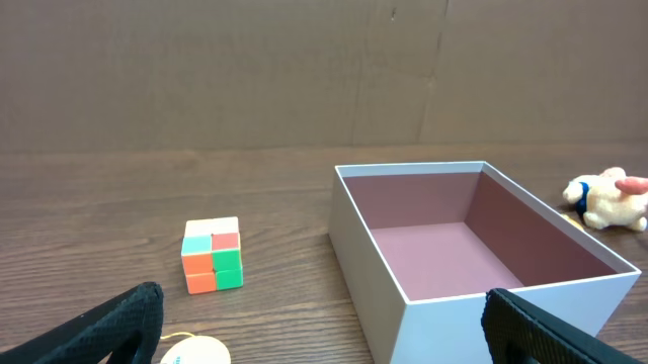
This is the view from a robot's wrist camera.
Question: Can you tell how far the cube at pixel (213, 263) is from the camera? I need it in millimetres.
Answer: 290 mm.

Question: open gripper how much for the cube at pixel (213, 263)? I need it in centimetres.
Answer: 4.9 cm.

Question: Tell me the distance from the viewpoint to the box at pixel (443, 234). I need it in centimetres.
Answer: 41.6 cm.

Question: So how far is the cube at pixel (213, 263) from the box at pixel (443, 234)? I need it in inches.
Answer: 11.0 in.

